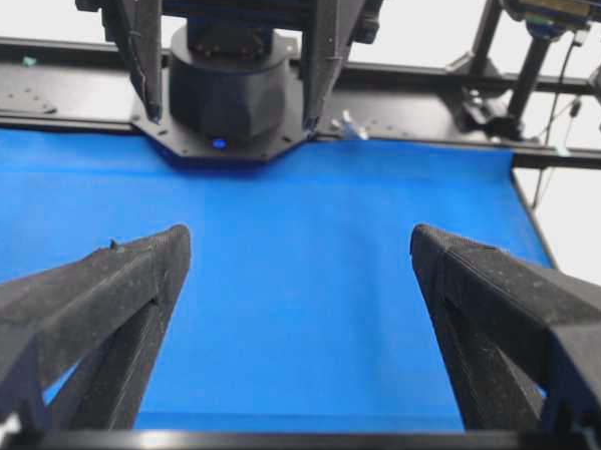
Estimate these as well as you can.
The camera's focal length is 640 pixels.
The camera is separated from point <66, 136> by 646 millimeters.
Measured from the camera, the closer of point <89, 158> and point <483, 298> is point <483, 298>.
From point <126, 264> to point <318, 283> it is 425 millimeters.
